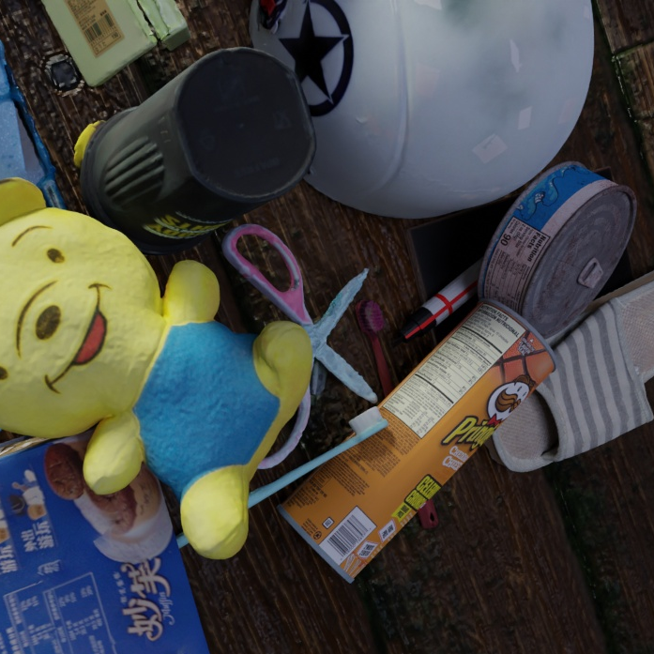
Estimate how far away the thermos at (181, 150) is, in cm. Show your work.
Edges: (89, 213), (300, 91)
True size across the line of sight ≈ 13.8 cm
Apparent size = √((300 − 89)² + (213 − 91)²) = 244 px
Focal length ≈ 860 px
Distance from the camera = focal length × true size ÷ apparent size = 860 × 13.8 ÷ 244 = 48.6 cm
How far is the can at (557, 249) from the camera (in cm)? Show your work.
Edges: (626, 185), (540, 335)
True size across the line of sight ≈ 13.0 cm
Apparent size = √((626 − 540)² + (335 − 185)²) = 173 px
Distance from the camera = focal length × true size ÷ apparent size = 860 × 13.0 ÷ 173 = 64.6 cm
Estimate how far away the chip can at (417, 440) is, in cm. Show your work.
Edges: (528, 325), (311, 548)
True size across the line of sight ≈ 22.5 cm
Apparent size = √((528 − 311)² + (548 − 325)²) = 311 px
Distance from the camera = focal length × true size ÷ apparent size = 860 × 22.5 ÷ 311 = 62.2 cm
